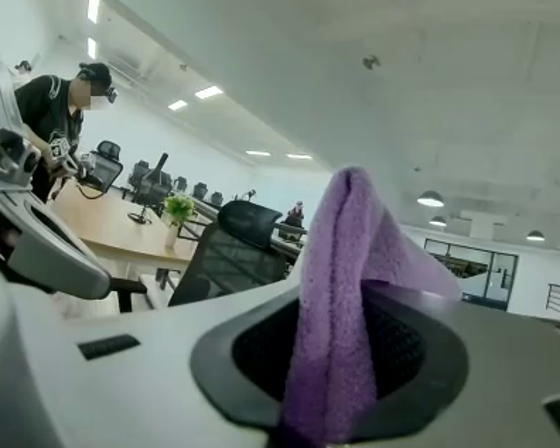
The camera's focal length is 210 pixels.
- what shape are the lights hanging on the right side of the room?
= they're rounded, like shallow domes.
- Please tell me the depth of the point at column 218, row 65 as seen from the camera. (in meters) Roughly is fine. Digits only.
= 1.8
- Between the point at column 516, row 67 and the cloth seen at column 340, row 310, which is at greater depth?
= point at column 516, row 67
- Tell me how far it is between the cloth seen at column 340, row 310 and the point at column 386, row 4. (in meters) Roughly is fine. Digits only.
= 2.8
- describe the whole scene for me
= it's a bright, open office-like room with white walls, ceiling lights, and black mesh chairs around a wooden table with a green plant on it. a purple towel hangs up close in front of the camera, over a pale surface with a dark panel. on the left, someone in a dark cap and black t-shirt is leaning over near some equipment.
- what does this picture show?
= a fuzzy purple towel up close in a bright office-like room, with mesh chairs, a table and a person in black behind it.
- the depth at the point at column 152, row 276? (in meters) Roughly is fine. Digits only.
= 2.2
